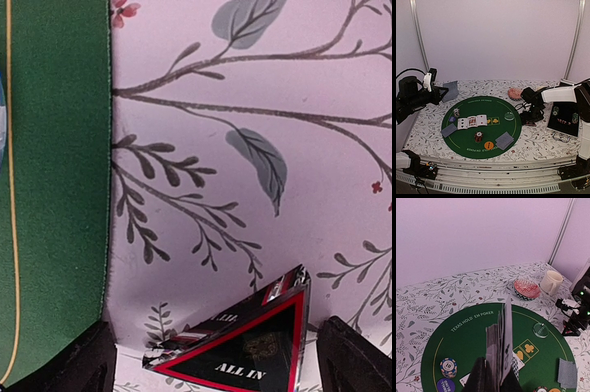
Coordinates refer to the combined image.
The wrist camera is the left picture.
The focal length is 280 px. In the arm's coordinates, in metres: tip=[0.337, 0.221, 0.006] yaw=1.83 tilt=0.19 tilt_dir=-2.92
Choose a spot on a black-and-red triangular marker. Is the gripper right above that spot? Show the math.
Black-and-red triangular marker: at (252, 347)
Spot straight below the gripper: (216, 336)
Error right in the picture ≈ 0.013 m
Error up in the picture ≈ 0.001 m
Picture right, in the arm's axes = (cos(yaw), sin(yaw)) = (cos(1.83), sin(1.83)) = (-0.256, 0.967)
Picture up, in the arm's axes = (-sin(yaw), cos(yaw)) = (-0.967, -0.256)
Move = error right * picture right + error up * picture up = 0.013 * (-0.256, 0.967) + 0.001 * (-0.967, -0.256) = (-0.004, 0.012) m
Goal = tip + move = (0.337, 0.221) + (-0.004, 0.012) = (0.333, 0.233) m
Distance to move = sqrt((-0.004)^2 + 0.012^2) = 0.013 m
Lined up (within 0.02 m)? 0.013 < 0.02, so yes
